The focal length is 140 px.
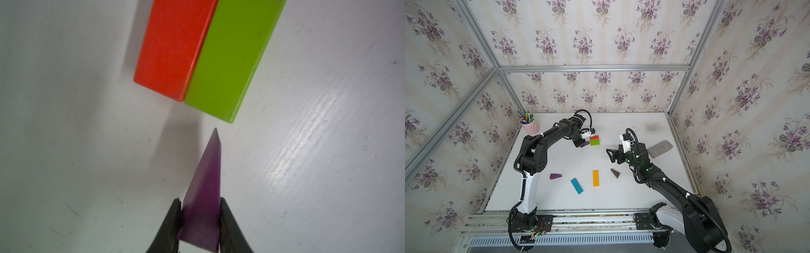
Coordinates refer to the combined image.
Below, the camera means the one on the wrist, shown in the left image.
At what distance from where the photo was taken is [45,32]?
0.338 feet

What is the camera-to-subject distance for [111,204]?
0.435 ft

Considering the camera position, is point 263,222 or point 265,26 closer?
point 265,26

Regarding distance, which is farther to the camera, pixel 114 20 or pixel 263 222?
pixel 263 222

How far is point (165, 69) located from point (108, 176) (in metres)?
0.11

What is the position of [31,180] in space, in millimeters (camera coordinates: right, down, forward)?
(-159, 49, 134)

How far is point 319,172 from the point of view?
109 millimetres

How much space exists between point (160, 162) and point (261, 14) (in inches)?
4.41

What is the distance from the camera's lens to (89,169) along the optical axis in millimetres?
126

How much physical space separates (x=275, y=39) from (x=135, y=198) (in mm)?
161

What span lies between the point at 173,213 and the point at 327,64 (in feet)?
0.42

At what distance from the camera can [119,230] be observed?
5.47 inches

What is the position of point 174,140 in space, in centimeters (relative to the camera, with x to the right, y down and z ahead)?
(-2.0, 1.2, 11.3)

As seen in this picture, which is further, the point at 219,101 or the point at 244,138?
the point at 244,138

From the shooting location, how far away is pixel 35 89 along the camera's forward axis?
0.370ft

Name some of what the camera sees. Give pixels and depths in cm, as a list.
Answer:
- red block (172, 48): 7.2 cm
- green block (232, 59): 7.0 cm

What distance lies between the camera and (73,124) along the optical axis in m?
0.12

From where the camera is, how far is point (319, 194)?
0.11 m
